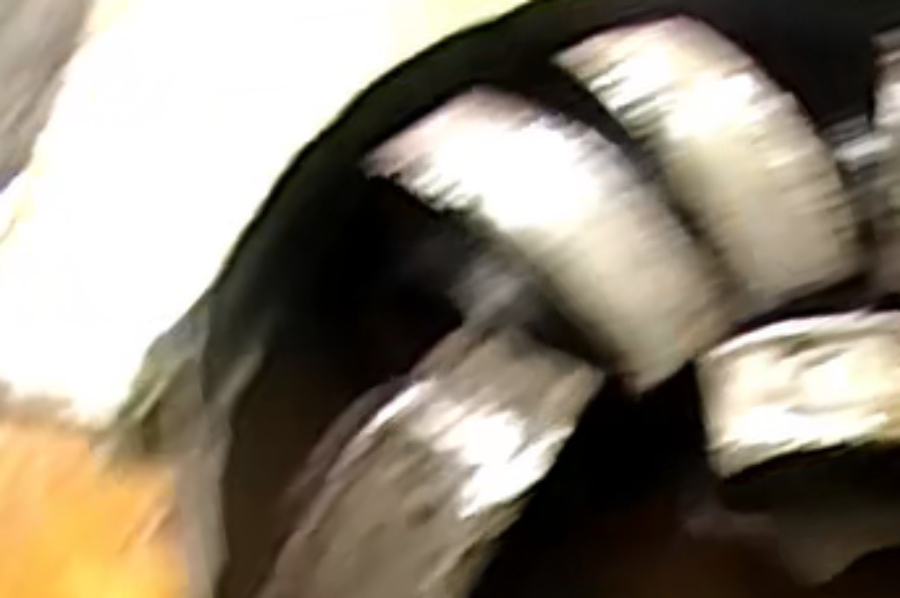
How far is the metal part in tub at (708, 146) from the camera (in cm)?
73.3
